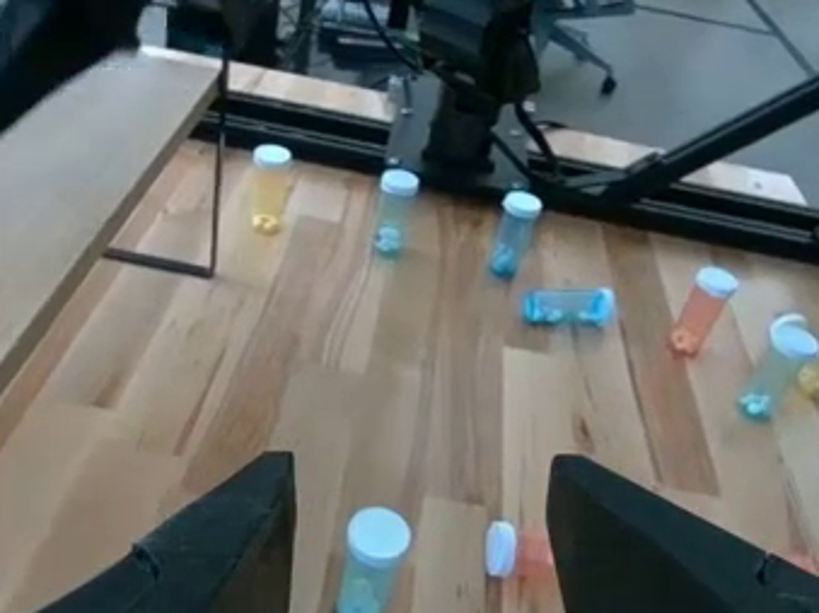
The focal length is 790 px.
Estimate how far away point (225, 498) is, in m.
0.088
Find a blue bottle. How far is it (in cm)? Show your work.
Position in the image: (523, 206)
Opposite edges: (504, 279), (525, 192)
Size in pixels = sqrt((525 - 504)^2 + (279 - 192)^2) = 89 px
Real size ≈ 6.7 cm
Distance = focal length * real size / size in pixels = 790 * 6.7 / 89 = 59.5 cm
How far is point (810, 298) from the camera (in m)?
0.644
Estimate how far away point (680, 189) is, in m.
0.707
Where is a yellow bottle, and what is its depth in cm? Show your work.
Position in the image: (271, 158)
Opposite edges: (270, 146), (270, 232)
Size in pixels = 232 - 146 = 86 px
Real size ≈ 6.6 cm
Distance = focal length * real size / size in pixels = 790 * 6.6 / 86 = 60.6 cm
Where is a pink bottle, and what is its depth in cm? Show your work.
Position in the image: (716, 285)
Opposite edges: (674, 351), (723, 271)
Size in pixels = sqrt((723 - 674)^2 + (351 - 271)^2) = 94 px
Real size ≈ 6.6 cm
Distance = focal length * real size / size in pixels = 790 * 6.6 / 94 = 55.5 cm
